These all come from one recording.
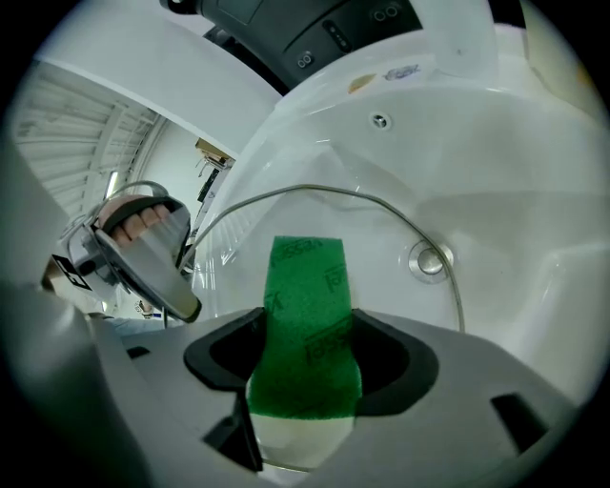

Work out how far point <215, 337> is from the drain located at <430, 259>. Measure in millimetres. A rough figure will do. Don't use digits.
two hundred thirty-two millimetres
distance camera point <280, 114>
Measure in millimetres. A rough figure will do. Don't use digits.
two hundred ninety-eight millimetres
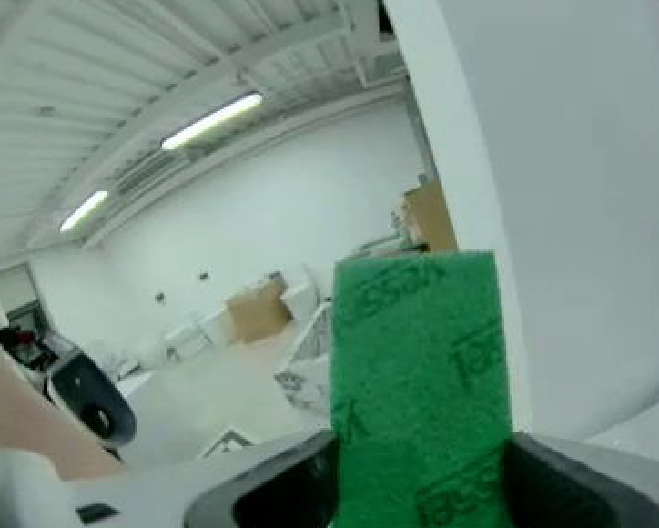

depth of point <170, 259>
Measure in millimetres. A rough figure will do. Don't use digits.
four thousand three hundred eighty-three millimetres
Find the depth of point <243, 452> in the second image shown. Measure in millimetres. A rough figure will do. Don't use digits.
eighty millimetres
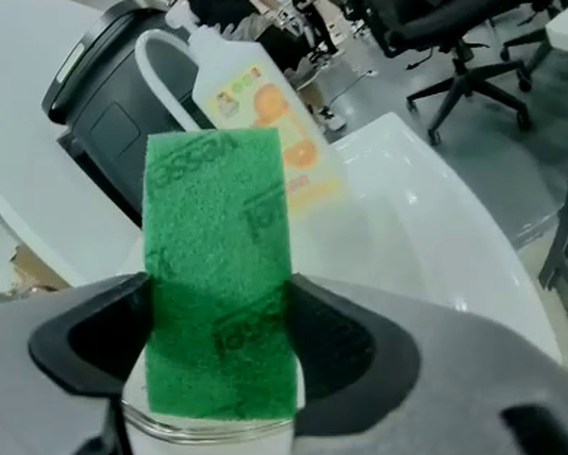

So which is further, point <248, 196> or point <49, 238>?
point <49, 238>
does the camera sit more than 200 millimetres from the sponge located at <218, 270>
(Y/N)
N
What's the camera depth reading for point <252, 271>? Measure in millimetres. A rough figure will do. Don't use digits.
ninety-six millimetres
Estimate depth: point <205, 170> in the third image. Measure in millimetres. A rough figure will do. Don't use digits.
eighty-seven millimetres
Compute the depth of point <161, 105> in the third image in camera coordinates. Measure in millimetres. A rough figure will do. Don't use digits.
four hundred twenty-four millimetres
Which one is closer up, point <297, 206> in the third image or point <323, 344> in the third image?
point <323, 344> in the third image
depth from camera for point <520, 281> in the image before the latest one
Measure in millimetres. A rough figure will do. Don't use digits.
one hundred seventy-eight millimetres
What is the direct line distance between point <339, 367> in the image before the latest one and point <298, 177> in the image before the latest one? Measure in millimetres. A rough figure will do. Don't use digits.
three thousand eight hundred ninety-seven millimetres
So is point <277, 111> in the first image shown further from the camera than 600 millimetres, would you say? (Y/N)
N
